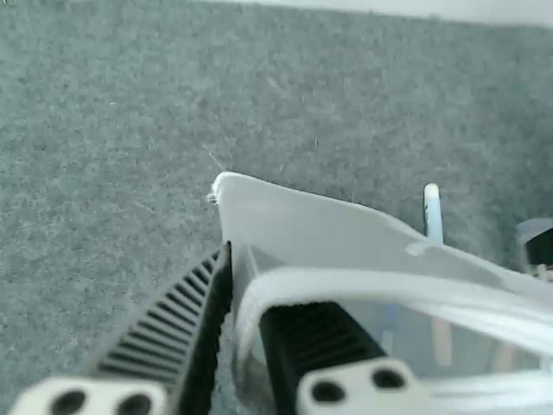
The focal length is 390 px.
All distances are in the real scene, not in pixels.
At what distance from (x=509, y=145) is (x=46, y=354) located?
482 millimetres

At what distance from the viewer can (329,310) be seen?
10.3 cm

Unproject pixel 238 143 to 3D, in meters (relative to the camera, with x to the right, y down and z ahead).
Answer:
(-0.041, -0.071, 0.407)

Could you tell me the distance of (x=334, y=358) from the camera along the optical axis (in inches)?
3.36

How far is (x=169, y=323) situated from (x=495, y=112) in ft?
1.540

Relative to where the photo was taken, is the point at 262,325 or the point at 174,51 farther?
the point at 174,51

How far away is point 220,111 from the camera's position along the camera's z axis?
42.7 centimetres

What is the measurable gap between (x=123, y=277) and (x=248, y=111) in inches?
8.55

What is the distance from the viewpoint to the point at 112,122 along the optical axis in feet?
1.349

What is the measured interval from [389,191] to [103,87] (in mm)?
329

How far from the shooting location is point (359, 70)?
471 mm

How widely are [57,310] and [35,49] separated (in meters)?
0.322

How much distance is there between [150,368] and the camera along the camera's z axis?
0.083m

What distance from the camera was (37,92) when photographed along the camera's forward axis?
1.392 ft

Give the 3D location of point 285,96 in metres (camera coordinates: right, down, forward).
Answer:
(0.010, -0.131, 0.444)

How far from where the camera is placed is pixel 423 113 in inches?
17.37

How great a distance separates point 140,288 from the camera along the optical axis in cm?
32.5

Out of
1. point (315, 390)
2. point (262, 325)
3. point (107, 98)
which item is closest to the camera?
point (315, 390)

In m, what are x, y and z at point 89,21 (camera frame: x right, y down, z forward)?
(-0.232, -0.235, 0.483)

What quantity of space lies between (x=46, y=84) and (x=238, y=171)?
242 mm

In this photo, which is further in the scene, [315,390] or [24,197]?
[24,197]

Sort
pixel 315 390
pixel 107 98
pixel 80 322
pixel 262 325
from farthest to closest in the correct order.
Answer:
pixel 107 98, pixel 80 322, pixel 262 325, pixel 315 390
